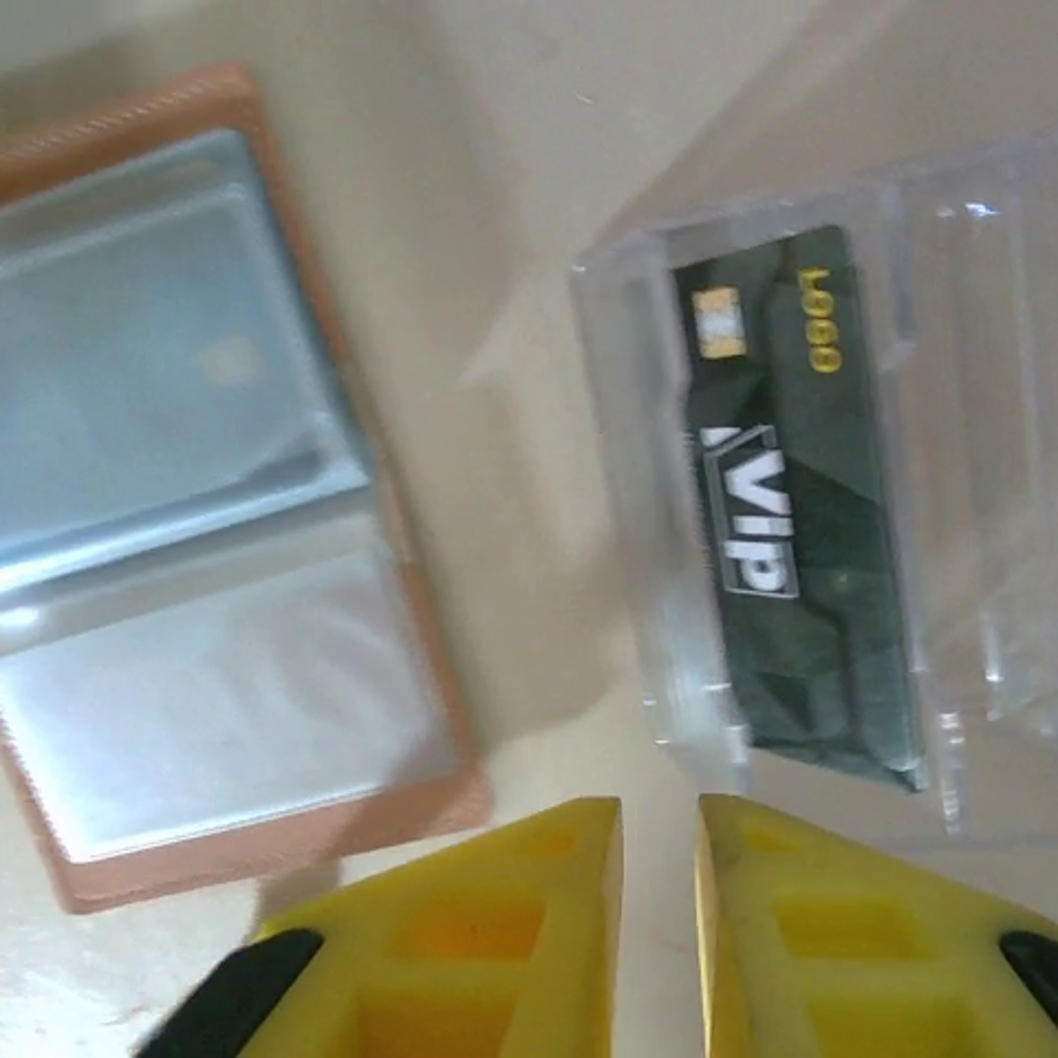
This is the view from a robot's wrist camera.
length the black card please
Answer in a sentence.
The length of the black card is about 9 centimeters.
